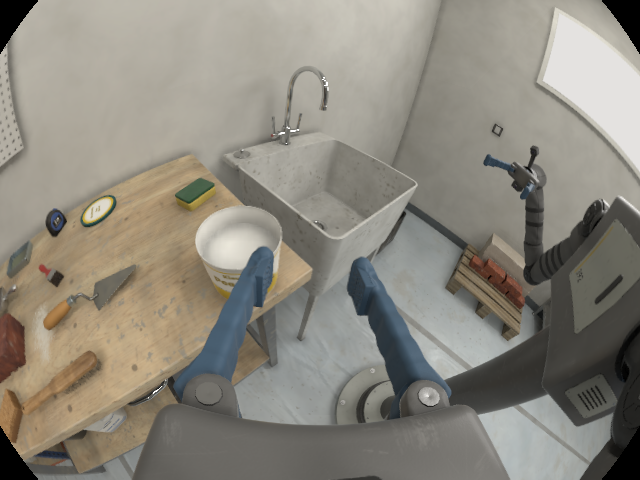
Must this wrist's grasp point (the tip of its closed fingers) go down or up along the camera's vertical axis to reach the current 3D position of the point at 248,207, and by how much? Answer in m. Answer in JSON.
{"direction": "up", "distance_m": 0.080}

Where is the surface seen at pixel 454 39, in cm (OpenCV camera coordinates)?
(111.6, -166.3, 106.3)

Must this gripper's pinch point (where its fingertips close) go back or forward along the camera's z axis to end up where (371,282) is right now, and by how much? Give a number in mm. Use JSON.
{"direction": "back", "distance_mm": 31}

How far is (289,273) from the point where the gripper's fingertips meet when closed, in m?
0.241

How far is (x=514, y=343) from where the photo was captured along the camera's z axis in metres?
1.249

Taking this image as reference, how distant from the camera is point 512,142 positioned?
1.202 metres

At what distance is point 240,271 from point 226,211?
129mm

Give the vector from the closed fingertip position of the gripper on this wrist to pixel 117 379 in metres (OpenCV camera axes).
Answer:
(-0.314, 0.196, 0.022)

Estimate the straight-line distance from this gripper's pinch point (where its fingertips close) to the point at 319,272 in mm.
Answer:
507

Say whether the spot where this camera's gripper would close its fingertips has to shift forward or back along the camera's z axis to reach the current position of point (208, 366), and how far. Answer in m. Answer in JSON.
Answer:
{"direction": "back", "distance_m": 0.109}

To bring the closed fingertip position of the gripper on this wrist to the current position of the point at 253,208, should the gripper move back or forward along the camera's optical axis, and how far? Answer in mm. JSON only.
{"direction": "forward", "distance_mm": 186}

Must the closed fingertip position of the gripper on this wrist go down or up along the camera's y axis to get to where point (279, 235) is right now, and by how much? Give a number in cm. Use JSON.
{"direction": "up", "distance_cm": 3.2}

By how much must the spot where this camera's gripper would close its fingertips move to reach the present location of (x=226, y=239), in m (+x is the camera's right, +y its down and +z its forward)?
(-0.149, -0.026, 0.174)

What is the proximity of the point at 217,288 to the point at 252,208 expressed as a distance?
146 mm

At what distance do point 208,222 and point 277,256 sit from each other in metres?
0.129

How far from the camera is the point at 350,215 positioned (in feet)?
3.706

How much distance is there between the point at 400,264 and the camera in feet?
5.576

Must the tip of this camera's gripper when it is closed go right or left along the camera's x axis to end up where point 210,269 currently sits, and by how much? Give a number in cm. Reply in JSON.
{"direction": "left", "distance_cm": 14.6}

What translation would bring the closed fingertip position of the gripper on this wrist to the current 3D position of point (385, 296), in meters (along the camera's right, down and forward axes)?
(0.048, 0.010, -0.043)

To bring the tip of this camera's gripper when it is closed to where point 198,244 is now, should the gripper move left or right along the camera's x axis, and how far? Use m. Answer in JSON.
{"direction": "left", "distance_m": 0.175}
